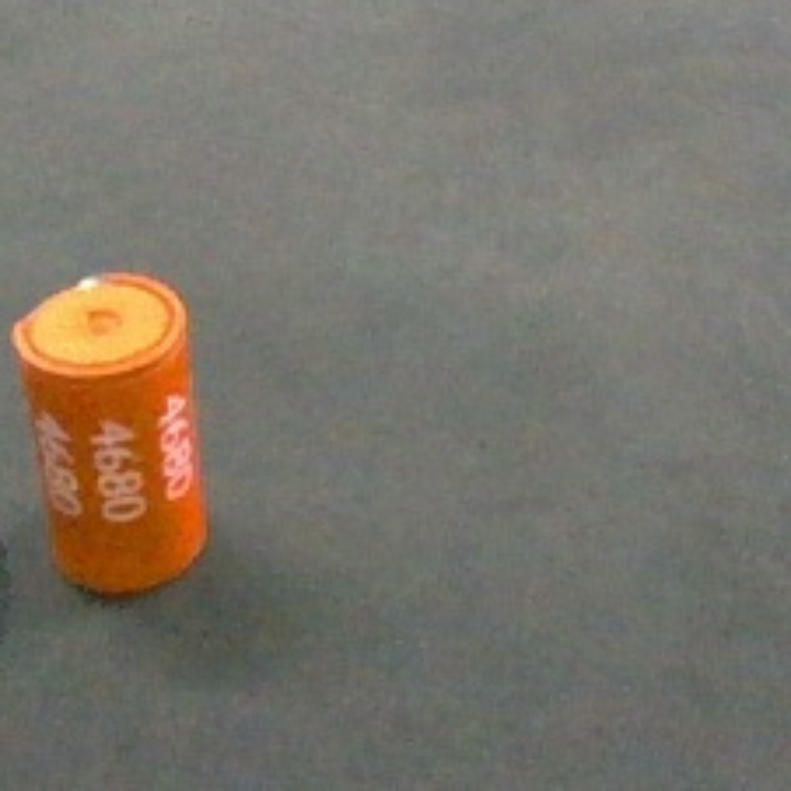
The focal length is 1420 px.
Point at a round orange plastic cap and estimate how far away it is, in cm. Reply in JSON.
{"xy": [99, 327], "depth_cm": 37.6}
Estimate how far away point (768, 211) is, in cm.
61.5
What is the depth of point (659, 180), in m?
0.637
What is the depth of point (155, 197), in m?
0.610
